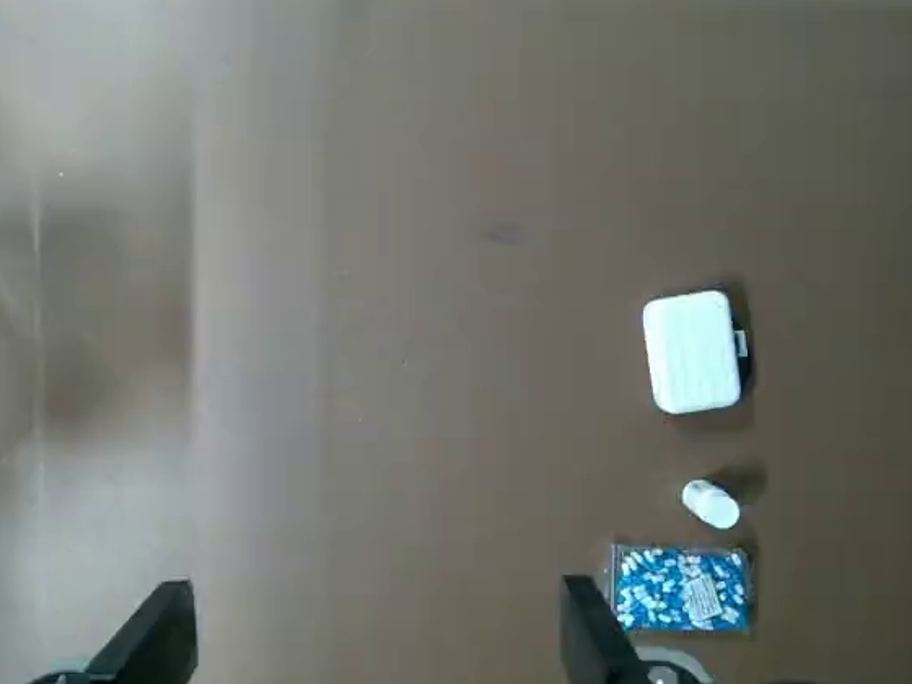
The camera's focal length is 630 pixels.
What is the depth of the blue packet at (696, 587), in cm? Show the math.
Actual size ≈ 13.5 cm
Endpoints: (611, 587), (749, 587)
Apparent size = 749 − 611 = 138 px
Depth = focal length × actual size ÷ apparent size = 630 × 13.5 ÷ 138 = 61.6 cm
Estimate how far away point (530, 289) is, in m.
0.613
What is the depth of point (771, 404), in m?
0.611
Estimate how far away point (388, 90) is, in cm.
60.6
